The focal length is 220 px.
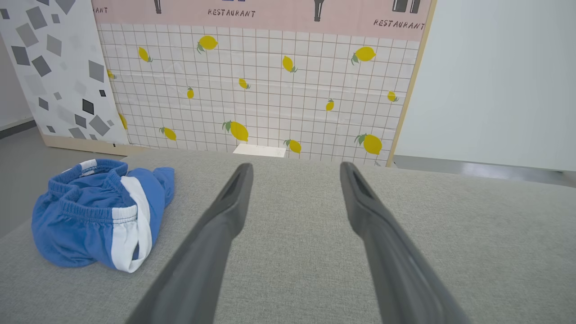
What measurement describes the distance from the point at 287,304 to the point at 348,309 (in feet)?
0.193

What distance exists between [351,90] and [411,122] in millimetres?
421

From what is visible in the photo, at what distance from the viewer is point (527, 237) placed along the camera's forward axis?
289 millimetres

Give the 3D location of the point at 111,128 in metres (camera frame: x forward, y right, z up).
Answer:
(1.089, -0.887, 0.123)

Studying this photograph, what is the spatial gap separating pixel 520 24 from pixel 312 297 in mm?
1321

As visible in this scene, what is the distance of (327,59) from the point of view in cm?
82.6

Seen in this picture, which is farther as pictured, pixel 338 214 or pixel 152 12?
pixel 152 12

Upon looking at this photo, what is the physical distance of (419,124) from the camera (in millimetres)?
1070

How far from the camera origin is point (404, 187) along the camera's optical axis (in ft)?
1.285

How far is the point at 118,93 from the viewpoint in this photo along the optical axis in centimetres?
98.7

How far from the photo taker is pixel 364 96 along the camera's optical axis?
871mm

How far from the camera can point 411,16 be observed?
0.735m

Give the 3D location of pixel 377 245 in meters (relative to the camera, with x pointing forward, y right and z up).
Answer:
(0.069, 0.029, -0.029)

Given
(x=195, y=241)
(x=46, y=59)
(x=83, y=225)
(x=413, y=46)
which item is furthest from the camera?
(x=46, y=59)

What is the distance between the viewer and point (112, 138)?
1.117 m

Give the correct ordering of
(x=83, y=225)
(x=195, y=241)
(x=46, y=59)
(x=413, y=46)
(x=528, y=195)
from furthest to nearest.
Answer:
(x=46, y=59) > (x=413, y=46) > (x=528, y=195) > (x=83, y=225) > (x=195, y=241)

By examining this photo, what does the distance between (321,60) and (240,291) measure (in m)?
0.808

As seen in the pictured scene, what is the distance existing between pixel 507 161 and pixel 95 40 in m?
2.055

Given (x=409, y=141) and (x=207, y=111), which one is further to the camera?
(x=409, y=141)

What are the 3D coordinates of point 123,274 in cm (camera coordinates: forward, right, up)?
(22.5, -17.3, -13.0)

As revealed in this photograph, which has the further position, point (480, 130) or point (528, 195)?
point (480, 130)

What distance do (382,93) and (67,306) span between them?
968 mm

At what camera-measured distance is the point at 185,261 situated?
0.194 feet
